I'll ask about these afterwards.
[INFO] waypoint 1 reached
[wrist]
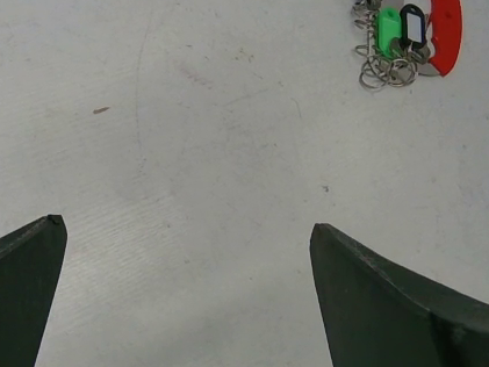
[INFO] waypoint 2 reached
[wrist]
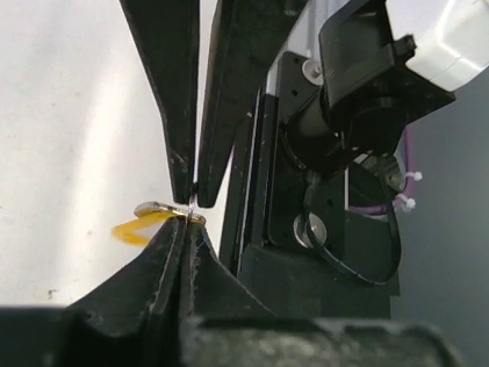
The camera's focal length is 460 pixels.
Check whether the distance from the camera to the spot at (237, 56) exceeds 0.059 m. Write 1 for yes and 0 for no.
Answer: 1
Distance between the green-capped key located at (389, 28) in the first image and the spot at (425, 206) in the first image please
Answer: 0.156 m
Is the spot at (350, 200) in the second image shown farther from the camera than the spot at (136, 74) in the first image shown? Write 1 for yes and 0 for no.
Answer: 1
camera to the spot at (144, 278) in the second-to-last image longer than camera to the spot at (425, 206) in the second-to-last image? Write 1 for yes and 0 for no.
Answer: 0
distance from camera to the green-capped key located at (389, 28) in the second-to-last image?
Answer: 0.407 m
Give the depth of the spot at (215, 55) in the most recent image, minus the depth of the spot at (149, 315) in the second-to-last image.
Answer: -0.201 m
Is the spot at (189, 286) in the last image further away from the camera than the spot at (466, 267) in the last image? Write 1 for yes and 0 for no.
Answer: 0
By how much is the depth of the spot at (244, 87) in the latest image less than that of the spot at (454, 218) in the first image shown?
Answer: 0.267 m
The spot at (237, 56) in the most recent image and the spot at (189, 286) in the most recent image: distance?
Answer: 0.056 m
